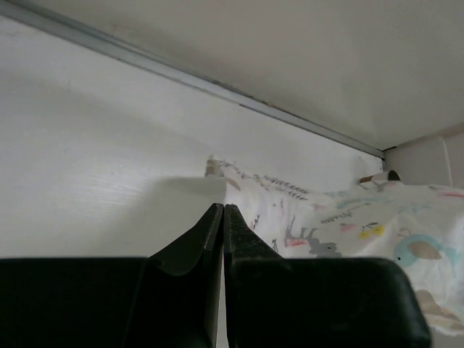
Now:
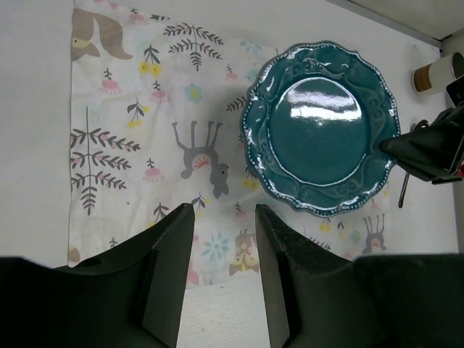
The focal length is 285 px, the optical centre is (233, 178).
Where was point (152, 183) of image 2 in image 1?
hidden
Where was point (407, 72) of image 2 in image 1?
[354, 179]
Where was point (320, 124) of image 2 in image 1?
hidden
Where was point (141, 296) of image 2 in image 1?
on the gripper
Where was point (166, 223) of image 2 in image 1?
on the gripper
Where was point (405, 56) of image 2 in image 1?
[352, 166]
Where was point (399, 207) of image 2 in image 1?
hidden
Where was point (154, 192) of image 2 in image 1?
hidden
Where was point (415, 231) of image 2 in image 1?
hidden
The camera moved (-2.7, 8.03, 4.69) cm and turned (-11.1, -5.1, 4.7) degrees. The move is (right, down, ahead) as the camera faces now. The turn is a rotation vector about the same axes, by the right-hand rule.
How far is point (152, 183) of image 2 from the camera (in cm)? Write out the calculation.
Match in image 1: hidden, so can't triangulate
Estimated depth ≈ 34.2 cm
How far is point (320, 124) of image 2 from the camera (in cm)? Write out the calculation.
Match in image 1: hidden, so can't triangulate
Estimated depth ≈ 34.2 cm
